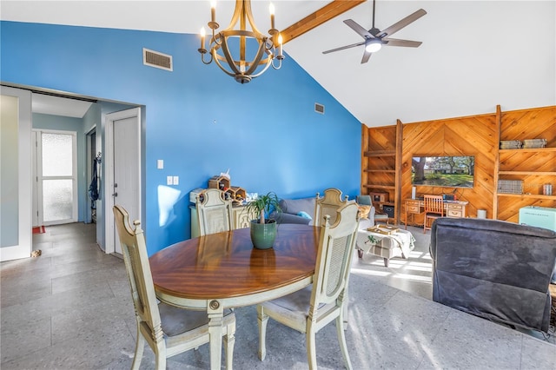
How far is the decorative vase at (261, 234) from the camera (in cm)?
187.6
